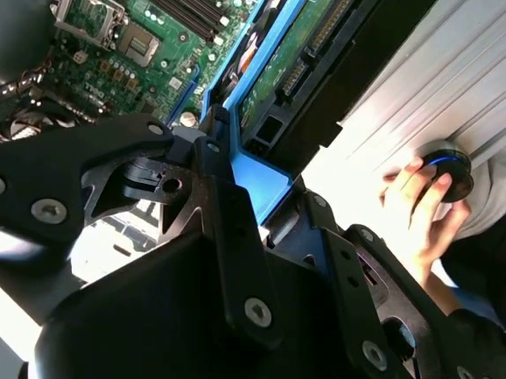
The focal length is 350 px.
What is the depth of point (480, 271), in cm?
75.0
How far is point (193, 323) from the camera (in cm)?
6.5
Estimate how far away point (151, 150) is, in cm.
10.3
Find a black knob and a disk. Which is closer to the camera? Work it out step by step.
Black knob: at (452, 173), depth ≈ 39.8 cm
Disk: at (301, 50), depth ≈ 11.8 cm
Comparison: 11.8 < 39.8
Answer: disk
